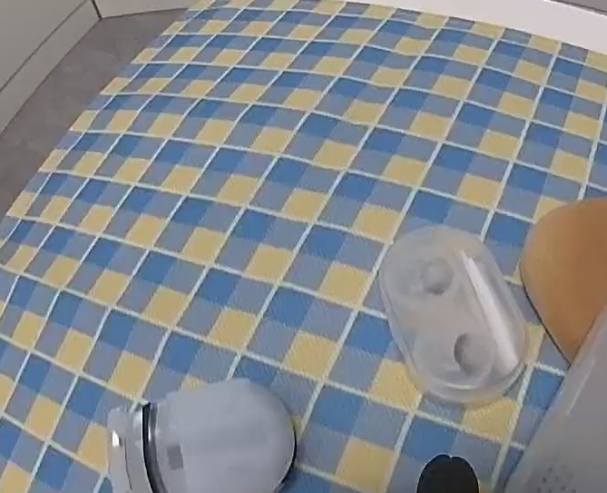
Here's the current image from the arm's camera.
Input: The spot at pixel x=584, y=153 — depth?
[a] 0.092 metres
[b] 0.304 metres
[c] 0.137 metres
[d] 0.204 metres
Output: [d] 0.204 metres
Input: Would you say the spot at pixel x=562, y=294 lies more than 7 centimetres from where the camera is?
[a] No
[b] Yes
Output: [b] Yes
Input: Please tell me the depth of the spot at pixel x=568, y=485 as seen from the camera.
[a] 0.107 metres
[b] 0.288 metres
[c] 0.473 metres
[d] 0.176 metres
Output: [a] 0.107 metres
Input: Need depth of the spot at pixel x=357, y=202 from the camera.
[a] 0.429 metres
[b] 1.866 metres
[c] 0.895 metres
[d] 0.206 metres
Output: [d] 0.206 metres
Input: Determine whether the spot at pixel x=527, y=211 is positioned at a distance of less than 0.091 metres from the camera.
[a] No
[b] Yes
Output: [a] No
